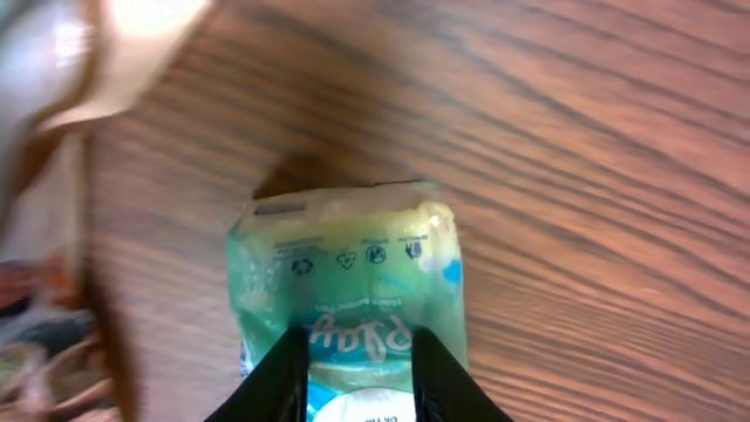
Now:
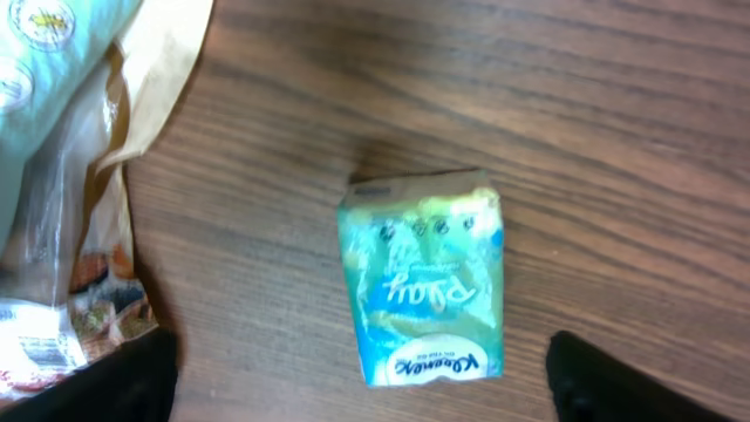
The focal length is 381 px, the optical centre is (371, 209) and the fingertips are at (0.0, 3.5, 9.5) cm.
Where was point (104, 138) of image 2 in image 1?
[55, 85]
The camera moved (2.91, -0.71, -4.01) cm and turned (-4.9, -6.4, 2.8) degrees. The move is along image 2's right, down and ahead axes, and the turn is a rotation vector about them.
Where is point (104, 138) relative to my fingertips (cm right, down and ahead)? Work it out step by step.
Match in image 1: (55, 85)
Lens distortion: small
Corrected for the turn = (55, 85) rotated by (4.9, 6.4, -2.8) degrees = (107, 74)
Shift in y = 74 - 138 = -64 px
Pixels from centre = 74 - 209 = -135 px
Depth = (focal length * move down - pixels from centre * move ahead) / shift = (381 * (-0.71) - (-135) * (-4.01)) / (-64) = (-270.51 - 541.35) / (-64) = -811.86 / (-64) = 12.7 cm
Right of the camera = (x - centre x) * depth / focal length = (104 - 371) * 12.7 / 381 = -8.9 cm
Down from the camera = (y - centre y) * depth / focal length = (138 - 209) * 12.7 / 381 = -2.4 cm
Offset = (right, down, depth) - fingertips = (-8.9, -2.4, 12.7) - (0.0, 3.5, 9.5) = (-8.9, -5.9, 3.2) cm
Would the fingertips close on that exact spot? no
